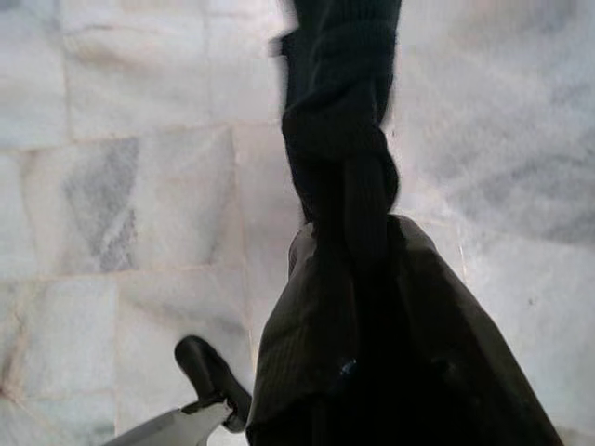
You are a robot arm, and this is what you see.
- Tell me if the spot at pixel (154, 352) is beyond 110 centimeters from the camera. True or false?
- False
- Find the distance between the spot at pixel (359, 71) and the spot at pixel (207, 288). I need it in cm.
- 60 centimeters
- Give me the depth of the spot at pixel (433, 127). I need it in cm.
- 61 centimeters
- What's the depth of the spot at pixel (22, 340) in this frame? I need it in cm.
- 68 centimeters
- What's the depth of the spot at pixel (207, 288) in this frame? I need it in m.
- 0.65 meters
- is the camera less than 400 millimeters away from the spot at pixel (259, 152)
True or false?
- False
